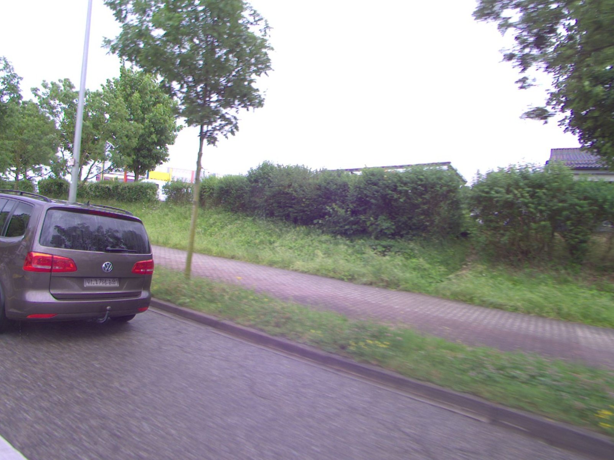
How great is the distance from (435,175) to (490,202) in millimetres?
2170

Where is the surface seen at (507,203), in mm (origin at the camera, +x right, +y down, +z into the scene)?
(6588, -829, 12325)

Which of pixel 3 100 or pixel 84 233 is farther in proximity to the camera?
pixel 3 100

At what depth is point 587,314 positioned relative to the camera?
889 cm

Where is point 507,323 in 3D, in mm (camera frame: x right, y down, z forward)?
(4277, 1925, 7941)

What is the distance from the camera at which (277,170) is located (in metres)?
17.4

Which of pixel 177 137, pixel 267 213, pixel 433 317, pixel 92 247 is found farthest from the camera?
pixel 177 137

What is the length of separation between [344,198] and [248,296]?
9929 millimetres

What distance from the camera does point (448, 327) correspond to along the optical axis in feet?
23.3

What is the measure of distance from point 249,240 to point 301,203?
288 cm

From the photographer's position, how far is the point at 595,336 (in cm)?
748

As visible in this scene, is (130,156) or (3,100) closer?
(3,100)

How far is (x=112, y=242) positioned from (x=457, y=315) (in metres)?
6.95

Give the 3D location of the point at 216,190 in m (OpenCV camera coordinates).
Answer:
(-4.91, -2.07, 20.66)

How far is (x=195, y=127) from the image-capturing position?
7.25m

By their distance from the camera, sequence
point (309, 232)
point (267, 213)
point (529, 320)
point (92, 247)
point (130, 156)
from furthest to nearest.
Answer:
1. point (130, 156)
2. point (267, 213)
3. point (309, 232)
4. point (529, 320)
5. point (92, 247)

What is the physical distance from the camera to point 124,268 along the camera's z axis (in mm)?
4256

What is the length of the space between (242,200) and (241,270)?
8742 mm

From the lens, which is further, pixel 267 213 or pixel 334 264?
pixel 267 213

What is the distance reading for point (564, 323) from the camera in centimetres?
859

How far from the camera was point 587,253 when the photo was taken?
1173cm

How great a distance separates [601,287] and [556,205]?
8.76 ft

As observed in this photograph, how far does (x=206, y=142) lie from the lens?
800 cm
